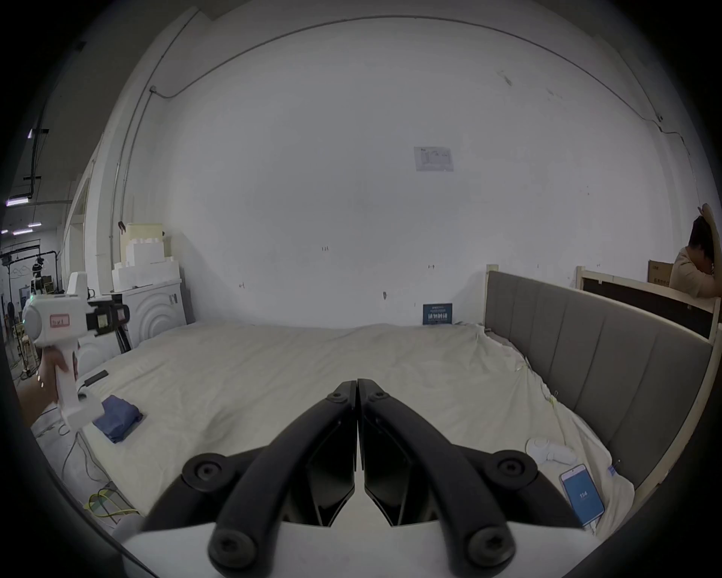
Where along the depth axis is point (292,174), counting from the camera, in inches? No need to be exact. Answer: Its depth is about 46 inches.
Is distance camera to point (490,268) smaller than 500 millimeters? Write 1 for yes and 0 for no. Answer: 0
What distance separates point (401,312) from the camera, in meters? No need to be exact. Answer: It's about 1.23 meters away.
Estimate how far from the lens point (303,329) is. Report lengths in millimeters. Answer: Its depth is about 1205 millimeters.
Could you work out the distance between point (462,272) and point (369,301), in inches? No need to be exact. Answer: 22 inches
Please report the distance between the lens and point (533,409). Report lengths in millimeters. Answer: Roughly 378 millimeters.
